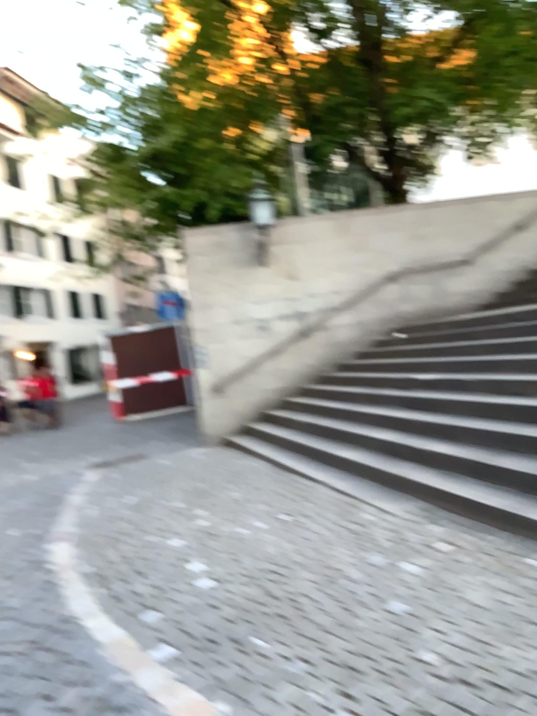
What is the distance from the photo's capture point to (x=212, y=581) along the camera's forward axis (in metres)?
3.66

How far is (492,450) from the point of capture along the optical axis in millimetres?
4621

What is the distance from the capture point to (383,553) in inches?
144

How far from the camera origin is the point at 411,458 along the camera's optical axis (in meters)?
4.94

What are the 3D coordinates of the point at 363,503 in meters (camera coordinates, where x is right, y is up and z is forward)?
(0.73, -1.17, 4.58)

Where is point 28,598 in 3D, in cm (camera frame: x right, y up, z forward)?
(-152, -158, 384)

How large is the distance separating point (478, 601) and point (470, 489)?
4.49ft

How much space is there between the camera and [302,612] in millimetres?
3074

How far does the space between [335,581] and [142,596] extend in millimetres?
1196

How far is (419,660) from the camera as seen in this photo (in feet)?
8.03

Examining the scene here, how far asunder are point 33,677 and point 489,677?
6.85 ft

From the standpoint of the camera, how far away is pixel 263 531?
4.32m

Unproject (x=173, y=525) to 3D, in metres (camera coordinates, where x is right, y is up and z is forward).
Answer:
(-0.74, -1.39, 4.78)

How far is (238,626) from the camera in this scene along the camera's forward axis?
3.05m

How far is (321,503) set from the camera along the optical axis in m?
4.68
